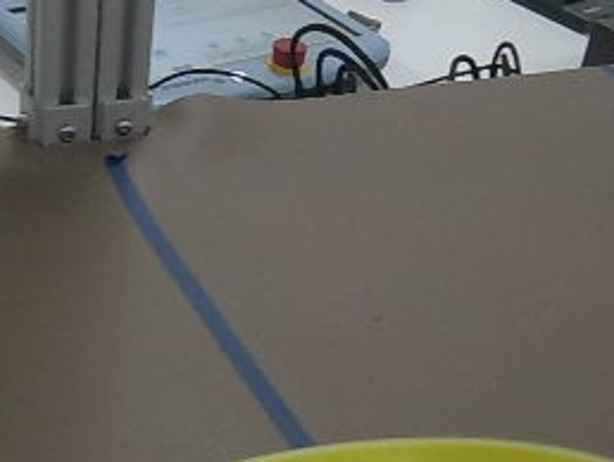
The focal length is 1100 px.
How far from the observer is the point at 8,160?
0.59 meters

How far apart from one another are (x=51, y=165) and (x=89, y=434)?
207 mm

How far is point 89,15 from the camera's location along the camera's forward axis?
1.879ft

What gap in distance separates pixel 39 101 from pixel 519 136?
0.30m

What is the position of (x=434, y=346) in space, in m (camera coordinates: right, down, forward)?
(0.058, 0.053, 0.502)

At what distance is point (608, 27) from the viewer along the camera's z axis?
87.4 cm

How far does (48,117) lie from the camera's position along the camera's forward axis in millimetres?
593

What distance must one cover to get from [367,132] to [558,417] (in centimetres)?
25.7

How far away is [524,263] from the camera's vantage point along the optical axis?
0.57 meters

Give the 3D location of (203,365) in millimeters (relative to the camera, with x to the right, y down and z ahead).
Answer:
(-44, 57, 470)

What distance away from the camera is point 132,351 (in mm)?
473

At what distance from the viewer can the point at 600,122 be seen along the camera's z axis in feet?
2.40

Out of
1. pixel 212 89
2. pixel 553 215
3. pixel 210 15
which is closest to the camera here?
pixel 553 215

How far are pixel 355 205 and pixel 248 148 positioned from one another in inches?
3.10

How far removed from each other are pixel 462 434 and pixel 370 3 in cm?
62.7

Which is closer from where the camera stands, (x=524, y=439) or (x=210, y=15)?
(x=524, y=439)

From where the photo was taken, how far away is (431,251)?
1.870 ft

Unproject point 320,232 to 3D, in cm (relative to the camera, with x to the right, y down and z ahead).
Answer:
(0.7, 0.1, 57.2)

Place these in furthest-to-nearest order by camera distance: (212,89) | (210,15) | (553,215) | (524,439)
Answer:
(210,15)
(212,89)
(553,215)
(524,439)

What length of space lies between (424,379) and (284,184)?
0.17 m

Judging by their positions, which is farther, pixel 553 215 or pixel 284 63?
pixel 284 63

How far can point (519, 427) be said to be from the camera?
0.46 meters
